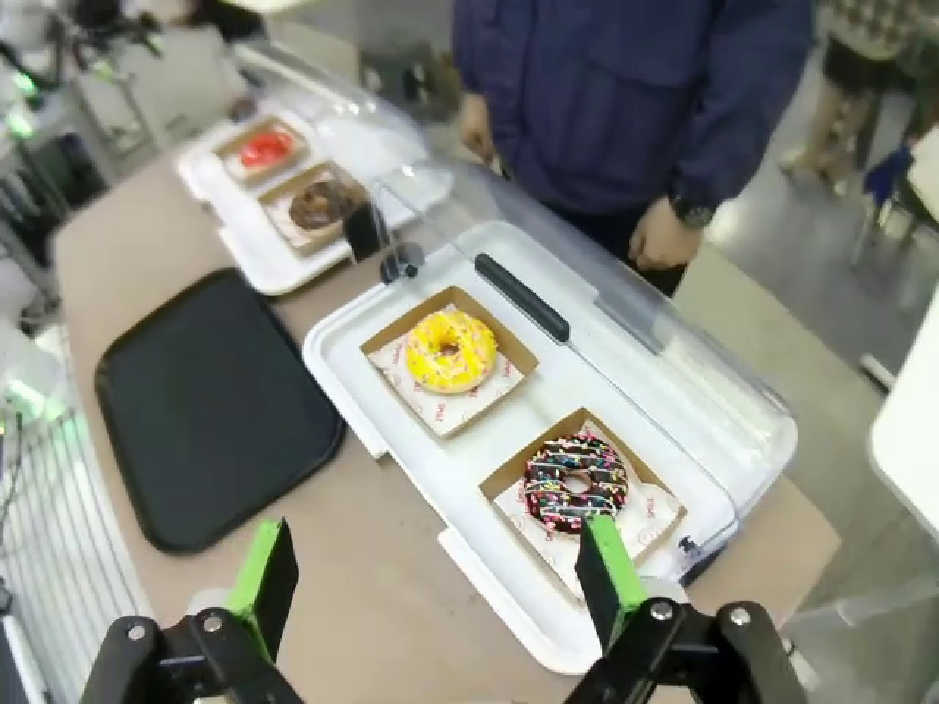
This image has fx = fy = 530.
the yellow donut est. width - 9.3 centimeters.
